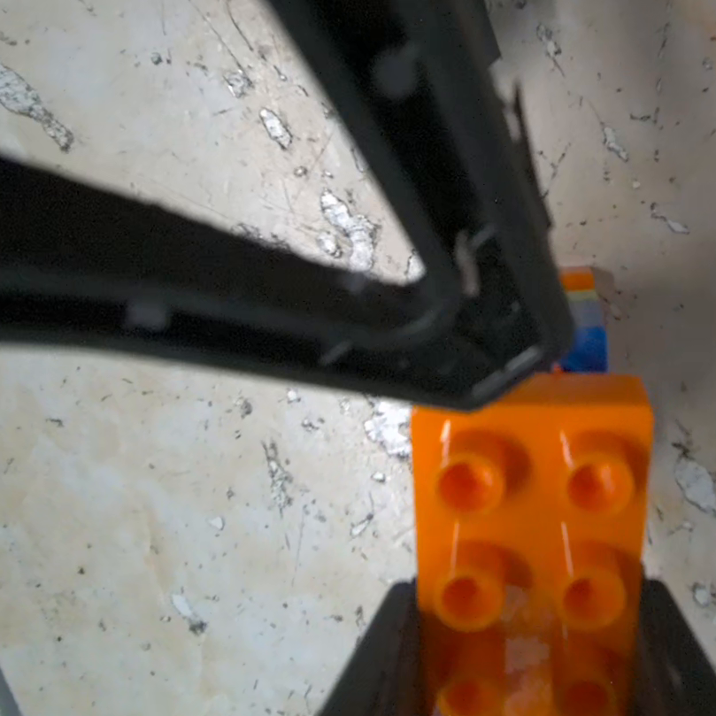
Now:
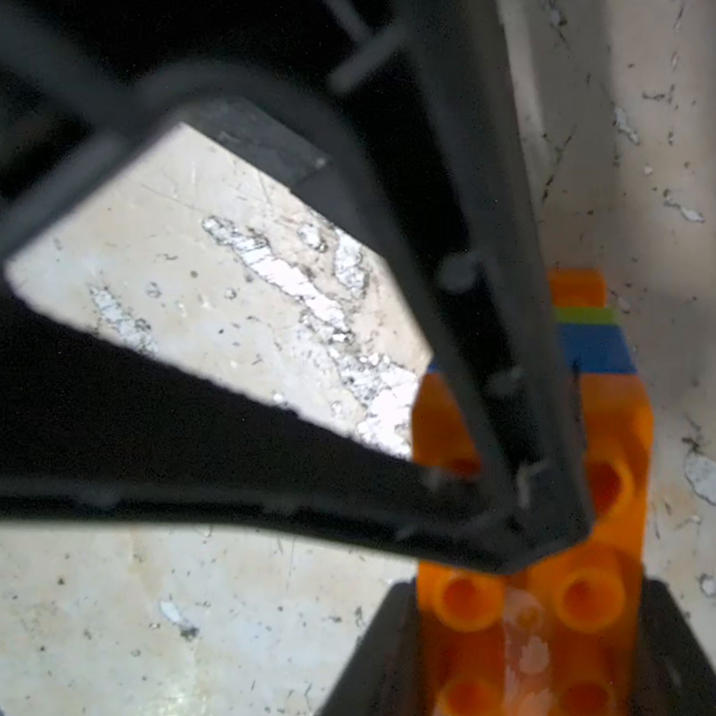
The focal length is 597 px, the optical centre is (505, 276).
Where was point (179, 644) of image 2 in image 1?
[187, 639]
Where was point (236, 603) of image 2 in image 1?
[244, 598]
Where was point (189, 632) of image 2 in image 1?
[198, 627]
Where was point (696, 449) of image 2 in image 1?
[686, 454]
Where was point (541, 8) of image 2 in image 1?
[538, 38]
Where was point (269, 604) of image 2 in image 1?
[273, 601]
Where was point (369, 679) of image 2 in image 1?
on the gripper
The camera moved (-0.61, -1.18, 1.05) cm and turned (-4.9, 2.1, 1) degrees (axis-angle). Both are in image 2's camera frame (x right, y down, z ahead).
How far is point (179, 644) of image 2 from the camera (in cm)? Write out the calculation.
In image 1: (187, 639)
Lens distortion: small, but non-square pixels can throw off triangulation
Estimated depth ≈ 17.4 cm
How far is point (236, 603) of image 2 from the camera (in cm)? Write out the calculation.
In image 1: (244, 598)
Lens distortion: small, but non-square pixels can throw off triangulation
Estimated depth ≈ 17.0 cm
